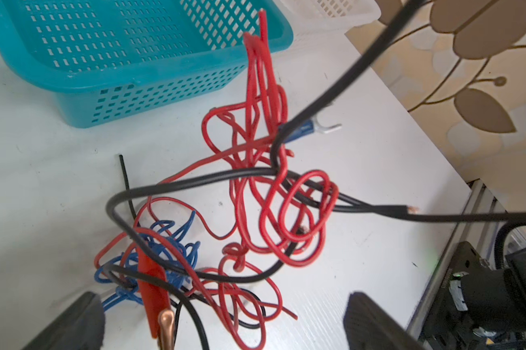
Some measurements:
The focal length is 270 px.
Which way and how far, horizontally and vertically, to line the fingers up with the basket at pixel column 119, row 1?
It needs 14 cm to the left and 9 cm up.
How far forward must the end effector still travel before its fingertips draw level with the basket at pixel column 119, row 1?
The basket at pixel column 119, row 1 is 34 cm ahead.
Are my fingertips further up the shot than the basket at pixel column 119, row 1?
No.
